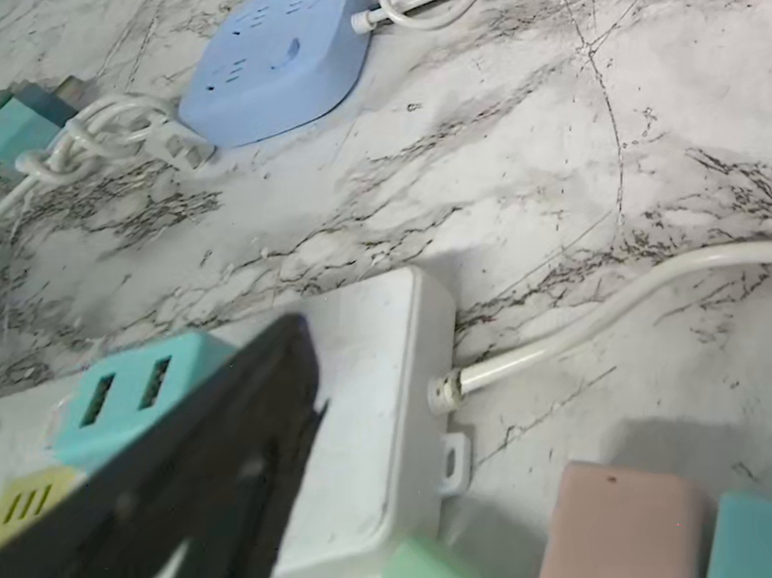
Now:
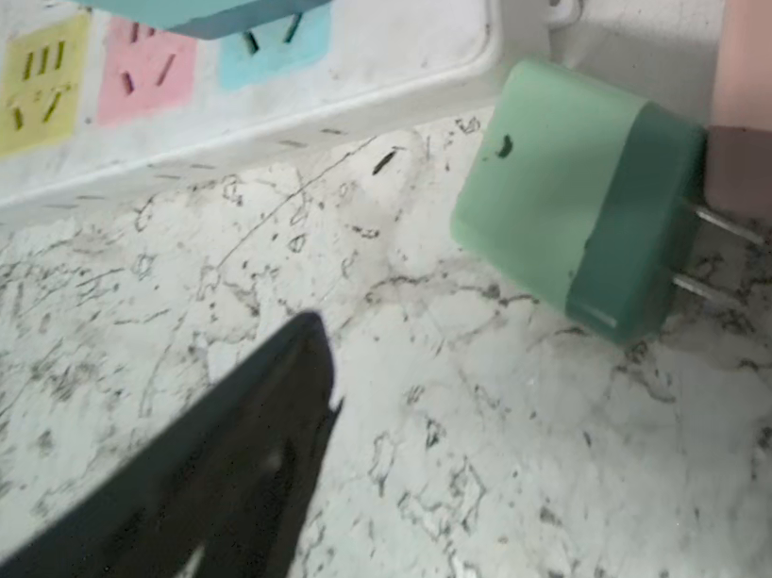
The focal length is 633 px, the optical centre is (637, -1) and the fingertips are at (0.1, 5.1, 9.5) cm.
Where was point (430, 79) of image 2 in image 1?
[333, 554]
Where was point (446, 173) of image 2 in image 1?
out of view
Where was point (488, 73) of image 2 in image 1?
[378, 550]
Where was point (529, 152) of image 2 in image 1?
out of view
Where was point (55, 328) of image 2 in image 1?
out of view
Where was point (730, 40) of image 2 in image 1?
[554, 537]
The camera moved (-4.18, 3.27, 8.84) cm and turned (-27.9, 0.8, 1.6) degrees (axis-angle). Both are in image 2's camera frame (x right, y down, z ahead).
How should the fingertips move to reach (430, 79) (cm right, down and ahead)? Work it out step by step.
Same point in image 1: (333, 554)
Lens distortion: small, but non-square pixels can throw off triangulation
Estimated depth ≈ 14.0 cm
Right of the camera = (x - centre x) × depth / focal length = (430 - 637) × 14.0 / 633 = -4.6 cm
Down from the camera = (y - centre y) × depth / focal length = (79 - (-1)) × 14.0 / 633 = 1.8 cm
From the fingertips = (right, down, depth) - fingertips = (-4.6, 1.8, 14.0) - (0.1, 5.1, 9.5) = (-4.7, -3.3, 4.5) cm
Between the fingers? no
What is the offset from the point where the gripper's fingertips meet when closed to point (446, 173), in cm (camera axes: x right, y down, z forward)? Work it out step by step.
Same point in image 1: out of view, so can't triangulate
Estimated depth ≈ 16.6 cm
Right of the camera ≈ -5.0 cm
Down from the camera ≈ 4.3 cm
From the fingertips = (right, down, depth) - fingertips = (-5.0, 4.3, 16.6) - (0.1, 5.1, 9.5) = (-5.1, -0.8, 7.1) cm
Between the fingers? no
